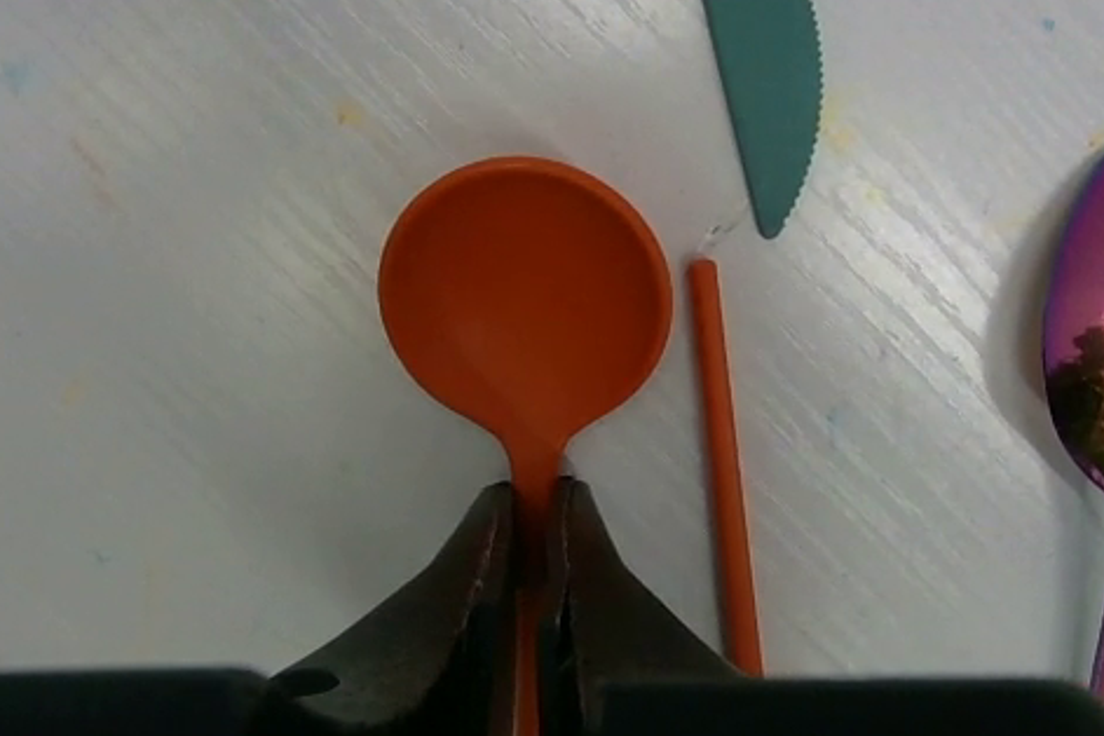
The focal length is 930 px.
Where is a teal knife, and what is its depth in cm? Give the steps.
Location: (758, 3)
Endpoints: (711, 28), (809, 5)
Span in the image = sqrt((809 - 711)**2 + (28 - 5)**2) = 101 px
Real span ~ 1.4 cm
Depth = focal length * real span / span in the image = 930 * 1.4 / 101 = 12.9 cm
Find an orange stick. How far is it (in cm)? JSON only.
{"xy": [741, 622], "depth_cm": 15.2}
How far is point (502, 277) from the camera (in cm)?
13.0
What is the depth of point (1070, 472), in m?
0.145
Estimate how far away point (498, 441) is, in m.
0.145
